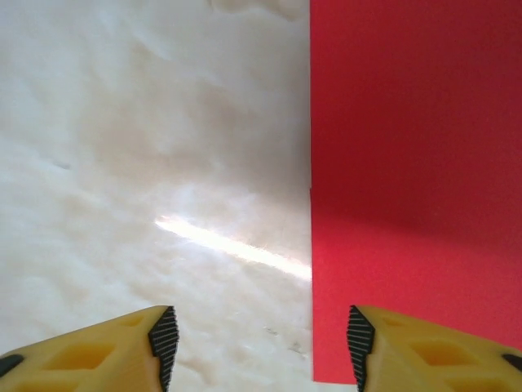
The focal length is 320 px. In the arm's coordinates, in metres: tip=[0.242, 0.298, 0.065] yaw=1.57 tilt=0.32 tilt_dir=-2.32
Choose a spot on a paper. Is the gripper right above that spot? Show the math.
Paper: at (416, 163)
Spot straight below the gripper: (292, 247)
Offset right in the image ~ 0.049 m
Offset up in the image ~ 0.040 m
Image right, in the arm's axes = (cos(yaw), sin(yaw)) = (cos(1.57), sin(1.57)) = (0.001, 1.000)
Image up, in the arm's axes = (-sin(yaw), cos(yaw)) = (-1.000, 0.001)
Move = offset right * image right + offset up * image up = 0.049 * (0.001, 1.000) + 0.040 * (-1.000, 0.001) = (-0.040, 0.049) m
Goal = tip + move = (0.242, 0.298) + (-0.040, 0.049) = (0.202, 0.347) m
Length of the move = sqrt((-0.040)**2 + 0.049**2) = 0.063 m
Lined up (within 0.02 m)? 0.063 >= 0.02, so no
